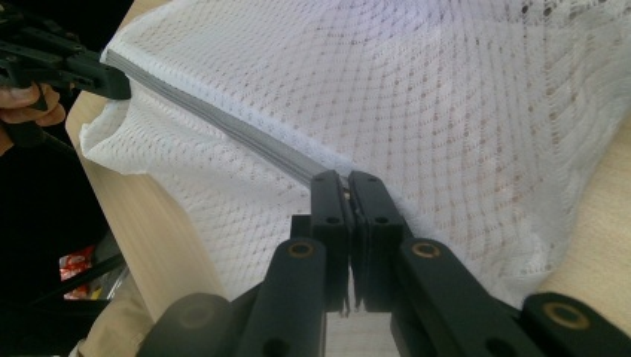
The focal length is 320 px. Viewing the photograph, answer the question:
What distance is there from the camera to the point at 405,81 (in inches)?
6.01

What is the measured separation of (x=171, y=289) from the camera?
22.7 cm

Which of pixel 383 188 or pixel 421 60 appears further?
pixel 421 60

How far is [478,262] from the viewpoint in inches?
3.94

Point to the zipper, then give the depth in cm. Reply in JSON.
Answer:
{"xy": [223, 127], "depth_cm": 18.1}

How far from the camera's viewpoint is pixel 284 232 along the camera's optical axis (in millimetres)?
157

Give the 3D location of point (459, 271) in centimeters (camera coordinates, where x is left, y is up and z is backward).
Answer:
(-2.7, -1.8, -6.1)

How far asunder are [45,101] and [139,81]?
0.083m

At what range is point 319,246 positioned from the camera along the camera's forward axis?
6.9cm

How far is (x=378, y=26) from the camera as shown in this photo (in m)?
0.178

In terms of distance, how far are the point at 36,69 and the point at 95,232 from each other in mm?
1351

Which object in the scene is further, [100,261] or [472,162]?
[100,261]

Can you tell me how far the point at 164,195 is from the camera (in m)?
0.266

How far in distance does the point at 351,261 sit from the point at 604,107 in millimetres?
111

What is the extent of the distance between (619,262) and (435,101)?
8.5cm

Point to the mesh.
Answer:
[462, 104]

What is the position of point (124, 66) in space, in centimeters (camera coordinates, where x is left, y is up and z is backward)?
(12.7, 7.5, -21.4)

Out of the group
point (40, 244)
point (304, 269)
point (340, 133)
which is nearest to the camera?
point (304, 269)

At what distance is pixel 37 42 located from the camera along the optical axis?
224 mm
